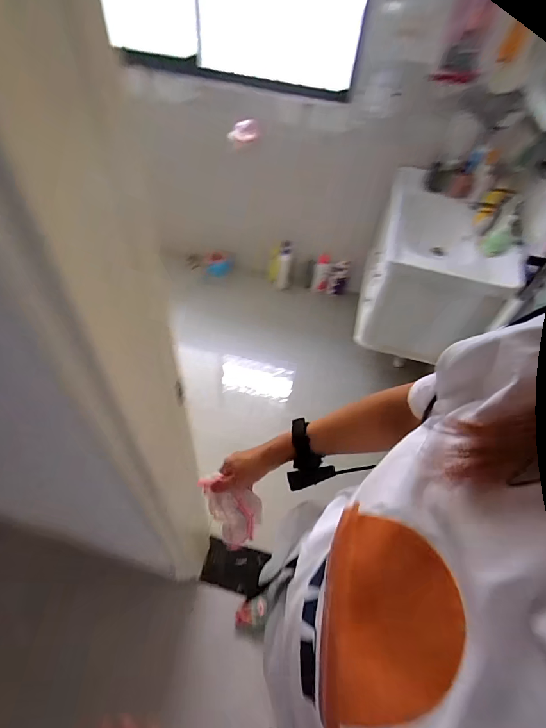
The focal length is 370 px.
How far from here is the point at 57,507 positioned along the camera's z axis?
1.265 meters

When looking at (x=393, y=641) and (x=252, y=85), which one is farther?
(x=252, y=85)

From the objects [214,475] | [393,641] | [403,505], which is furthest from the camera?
[214,475]

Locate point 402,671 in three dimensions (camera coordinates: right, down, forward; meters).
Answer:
(0.071, 0.169, 0.200)

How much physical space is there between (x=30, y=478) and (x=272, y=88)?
6.047ft

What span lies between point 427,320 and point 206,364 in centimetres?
170.8

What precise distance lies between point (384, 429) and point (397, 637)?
1.068 ft

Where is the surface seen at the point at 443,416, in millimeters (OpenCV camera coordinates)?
(120, 37, 258)

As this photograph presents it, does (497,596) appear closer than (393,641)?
Yes

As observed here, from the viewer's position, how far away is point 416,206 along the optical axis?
1.759 m

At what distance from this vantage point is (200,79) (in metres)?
1.713

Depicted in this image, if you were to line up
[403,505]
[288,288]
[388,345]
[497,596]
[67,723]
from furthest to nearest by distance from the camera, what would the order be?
[288,288] > [388,345] > [67,723] > [403,505] > [497,596]

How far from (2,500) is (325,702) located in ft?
4.404

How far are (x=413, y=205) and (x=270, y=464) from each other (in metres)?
1.633

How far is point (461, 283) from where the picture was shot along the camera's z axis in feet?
4.342

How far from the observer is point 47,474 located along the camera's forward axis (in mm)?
1259

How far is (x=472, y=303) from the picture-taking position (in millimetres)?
1400

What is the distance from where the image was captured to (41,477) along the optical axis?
1.241m

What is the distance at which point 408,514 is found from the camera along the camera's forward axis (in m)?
0.244

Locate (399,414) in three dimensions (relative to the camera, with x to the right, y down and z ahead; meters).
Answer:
(0.175, 0.070, 0.507)

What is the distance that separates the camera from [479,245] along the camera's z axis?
1425mm

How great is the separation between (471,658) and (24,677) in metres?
1.462

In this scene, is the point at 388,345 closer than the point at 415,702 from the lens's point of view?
No
